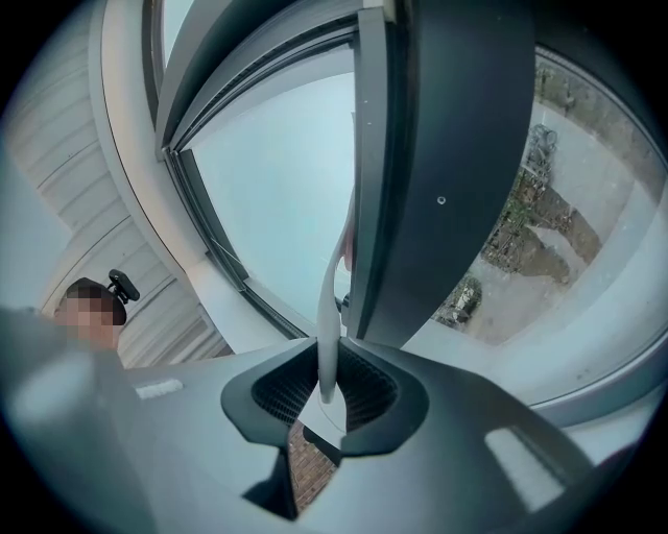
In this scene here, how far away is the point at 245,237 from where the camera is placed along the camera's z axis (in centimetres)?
54.1

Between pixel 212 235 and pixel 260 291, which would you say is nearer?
pixel 212 235

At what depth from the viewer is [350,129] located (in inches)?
5.17

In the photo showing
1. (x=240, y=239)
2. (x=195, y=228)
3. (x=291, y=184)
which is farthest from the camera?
(x=195, y=228)

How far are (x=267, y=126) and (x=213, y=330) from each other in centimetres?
195.5

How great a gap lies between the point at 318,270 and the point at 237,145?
326mm

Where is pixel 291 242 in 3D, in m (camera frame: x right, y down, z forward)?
(-0.088, -0.047, 0.348)

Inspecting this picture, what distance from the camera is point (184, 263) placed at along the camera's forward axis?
1.06 metres

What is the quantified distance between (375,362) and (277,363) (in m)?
0.05

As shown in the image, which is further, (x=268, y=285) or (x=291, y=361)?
(x=268, y=285)

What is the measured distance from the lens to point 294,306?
688 mm

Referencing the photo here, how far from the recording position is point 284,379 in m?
0.07

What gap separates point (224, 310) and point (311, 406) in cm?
72.0

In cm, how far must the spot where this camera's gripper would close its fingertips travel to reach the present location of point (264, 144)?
29.2

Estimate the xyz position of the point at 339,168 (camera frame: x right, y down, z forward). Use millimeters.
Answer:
(11, -111, 167)

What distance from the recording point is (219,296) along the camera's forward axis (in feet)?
2.95

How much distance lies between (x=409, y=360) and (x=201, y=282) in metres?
1.37

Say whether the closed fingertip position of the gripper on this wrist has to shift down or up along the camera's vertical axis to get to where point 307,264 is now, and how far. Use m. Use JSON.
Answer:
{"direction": "up", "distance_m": 0.050}

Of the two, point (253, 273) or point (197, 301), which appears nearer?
point (253, 273)

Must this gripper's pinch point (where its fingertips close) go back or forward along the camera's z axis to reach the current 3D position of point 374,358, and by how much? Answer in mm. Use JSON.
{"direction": "back", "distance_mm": 36}

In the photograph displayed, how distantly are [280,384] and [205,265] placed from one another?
146.7 cm

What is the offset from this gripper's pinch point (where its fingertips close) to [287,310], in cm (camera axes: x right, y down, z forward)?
(-20.7, 18.3, 63.9)

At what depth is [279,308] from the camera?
2.478 feet

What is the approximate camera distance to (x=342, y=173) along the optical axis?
0.17 m

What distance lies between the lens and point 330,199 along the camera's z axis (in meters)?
0.20

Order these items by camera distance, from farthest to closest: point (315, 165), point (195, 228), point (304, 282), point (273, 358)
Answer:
point (195, 228), point (304, 282), point (315, 165), point (273, 358)

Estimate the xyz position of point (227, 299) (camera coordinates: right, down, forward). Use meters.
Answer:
(-0.664, 0.237, 0.886)
